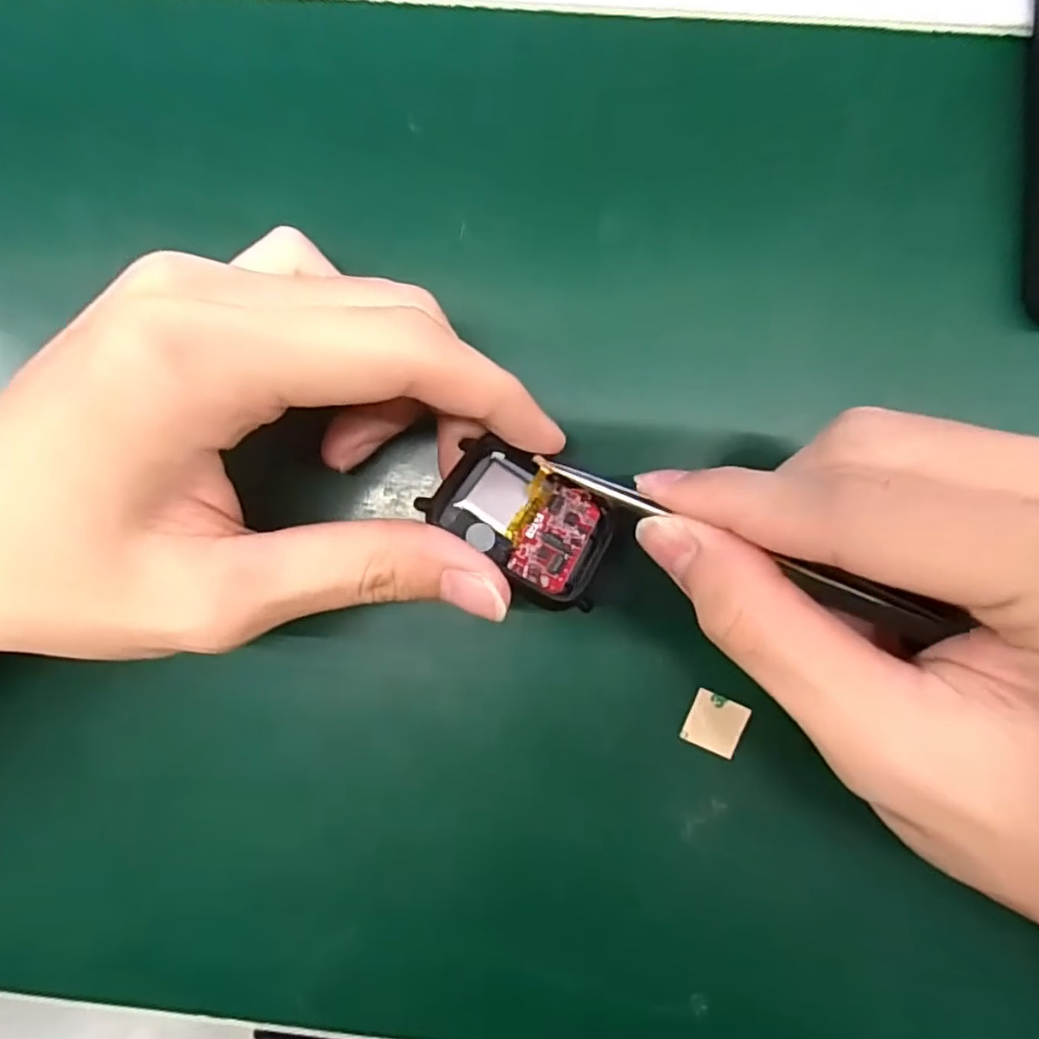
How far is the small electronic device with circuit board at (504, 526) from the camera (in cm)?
16.1
